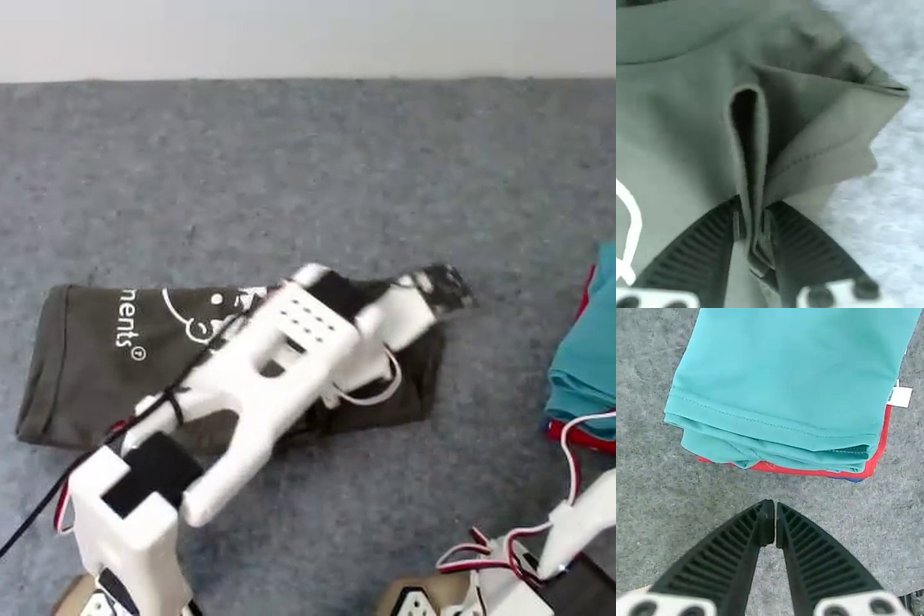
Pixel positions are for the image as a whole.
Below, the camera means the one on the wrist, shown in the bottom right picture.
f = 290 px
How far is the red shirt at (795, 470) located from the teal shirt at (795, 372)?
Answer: Roughly 7.6 cm.
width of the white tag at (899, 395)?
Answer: Just about 1.2 cm.
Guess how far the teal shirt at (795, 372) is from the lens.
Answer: 19.1 cm or so.
